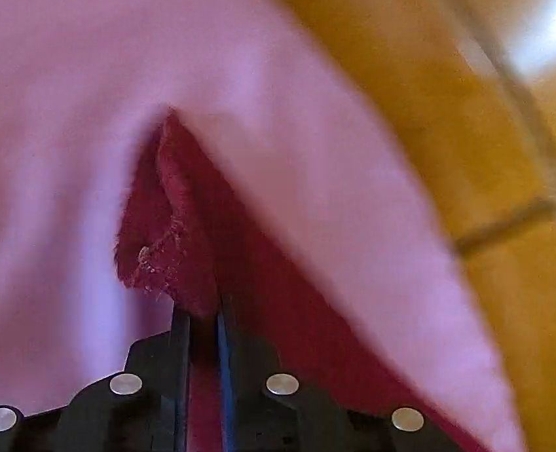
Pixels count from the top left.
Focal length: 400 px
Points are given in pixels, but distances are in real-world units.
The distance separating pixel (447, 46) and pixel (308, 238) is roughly 0.280 metres.
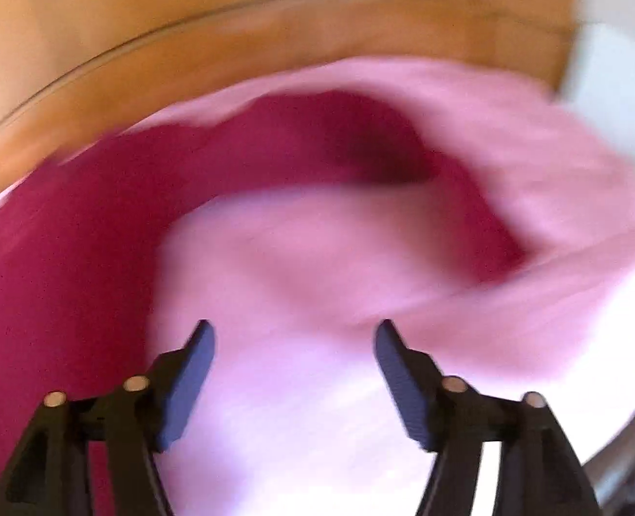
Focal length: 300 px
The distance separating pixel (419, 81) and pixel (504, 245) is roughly 0.306 metres.
